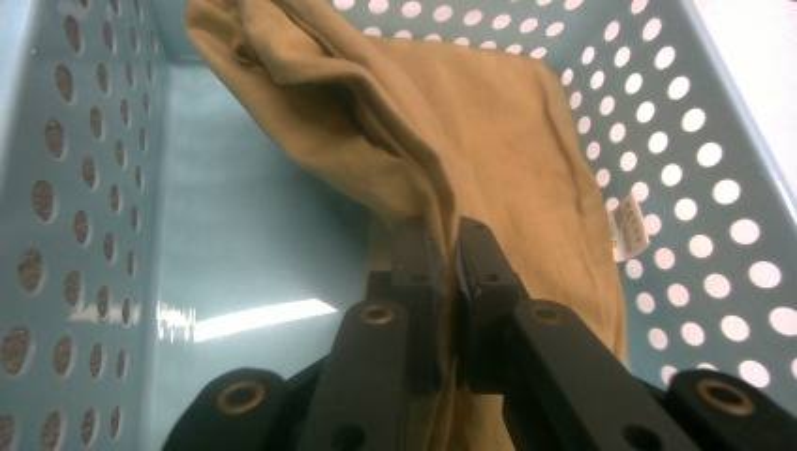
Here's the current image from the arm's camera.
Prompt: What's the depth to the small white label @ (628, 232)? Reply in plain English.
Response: Close to 7 inches.

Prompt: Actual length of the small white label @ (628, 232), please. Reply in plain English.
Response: Roughly 1 inch.

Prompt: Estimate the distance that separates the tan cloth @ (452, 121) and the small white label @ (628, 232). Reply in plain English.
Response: The distance is about 4 inches.

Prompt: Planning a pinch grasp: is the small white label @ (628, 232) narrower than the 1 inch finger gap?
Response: Yes

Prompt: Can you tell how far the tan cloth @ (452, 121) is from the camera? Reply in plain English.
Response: The depth is 7 inches.

